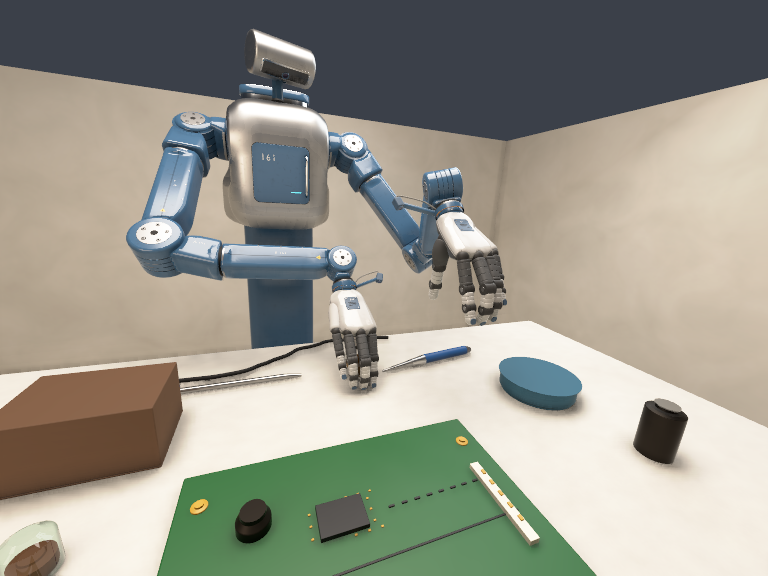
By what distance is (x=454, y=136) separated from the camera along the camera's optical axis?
269.3 cm

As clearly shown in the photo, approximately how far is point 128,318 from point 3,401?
6.095 feet

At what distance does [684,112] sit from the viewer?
166.7 centimetres

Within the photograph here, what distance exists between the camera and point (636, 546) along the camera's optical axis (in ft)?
1.372

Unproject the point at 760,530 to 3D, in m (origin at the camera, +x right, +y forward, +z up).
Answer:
(0.537, 0.449, -0.346)

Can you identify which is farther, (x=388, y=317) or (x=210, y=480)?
(x=388, y=317)

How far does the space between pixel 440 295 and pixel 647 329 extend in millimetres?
1570

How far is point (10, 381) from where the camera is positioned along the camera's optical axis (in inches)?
27.71

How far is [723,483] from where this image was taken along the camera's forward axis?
20.73 inches

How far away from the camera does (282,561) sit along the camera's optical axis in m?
0.369

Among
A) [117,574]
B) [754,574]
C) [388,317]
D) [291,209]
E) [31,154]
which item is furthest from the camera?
[388,317]

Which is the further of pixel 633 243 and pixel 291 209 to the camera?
pixel 633 243

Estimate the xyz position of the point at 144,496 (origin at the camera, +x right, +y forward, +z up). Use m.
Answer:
(-0.344, 0.452, -0.300)

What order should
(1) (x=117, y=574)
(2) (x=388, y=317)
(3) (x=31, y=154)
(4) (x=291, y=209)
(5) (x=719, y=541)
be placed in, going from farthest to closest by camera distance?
(2) (x=388, y=317)
(3) (x=31, y=154)
(4) (x=291, y=209)
(5) (x=719, y=541)
(1) (x=117, y=574)

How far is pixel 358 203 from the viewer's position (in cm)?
255.2

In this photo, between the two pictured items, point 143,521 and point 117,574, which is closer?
point 117,574

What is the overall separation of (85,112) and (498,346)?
2594 millimetres

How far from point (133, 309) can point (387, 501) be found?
2473mm

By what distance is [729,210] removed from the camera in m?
1.522

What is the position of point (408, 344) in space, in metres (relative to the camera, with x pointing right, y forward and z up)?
(0.078, 0.998, -0.179)

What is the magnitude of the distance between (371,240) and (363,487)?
2.309m

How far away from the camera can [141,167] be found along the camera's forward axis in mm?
2010

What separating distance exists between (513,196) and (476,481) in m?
2.786
